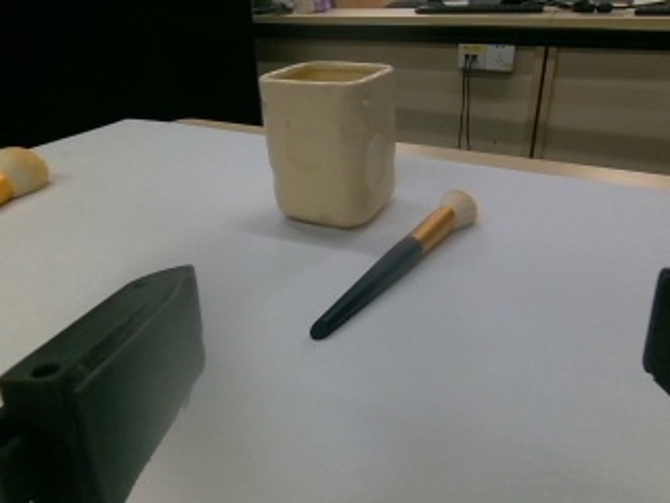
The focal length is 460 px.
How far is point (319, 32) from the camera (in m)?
1.350
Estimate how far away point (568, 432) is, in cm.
19.0
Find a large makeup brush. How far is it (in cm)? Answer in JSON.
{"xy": [453, 214], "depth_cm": 33.1}
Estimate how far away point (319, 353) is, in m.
0.236
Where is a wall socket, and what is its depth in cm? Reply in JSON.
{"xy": [493, 57], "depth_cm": 141.4}
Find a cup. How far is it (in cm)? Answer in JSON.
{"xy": [327, 99], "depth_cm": 29.4}
